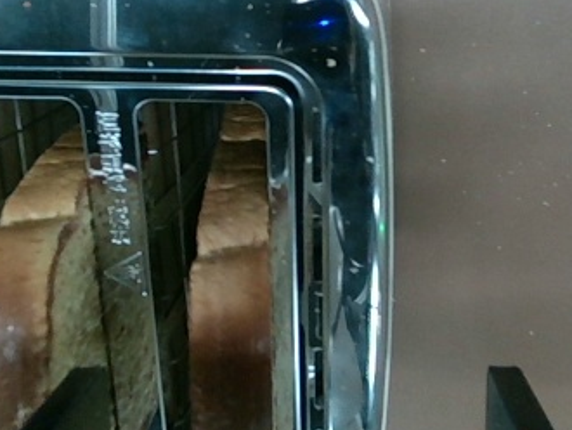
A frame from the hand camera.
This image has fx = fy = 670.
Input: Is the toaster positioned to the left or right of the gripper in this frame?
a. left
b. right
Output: a
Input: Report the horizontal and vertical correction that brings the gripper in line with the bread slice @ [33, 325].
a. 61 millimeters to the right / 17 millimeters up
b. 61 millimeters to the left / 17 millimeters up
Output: b
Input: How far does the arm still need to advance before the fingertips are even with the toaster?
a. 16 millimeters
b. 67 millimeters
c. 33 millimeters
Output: a
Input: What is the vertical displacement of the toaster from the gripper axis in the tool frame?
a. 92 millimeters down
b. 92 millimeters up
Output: b
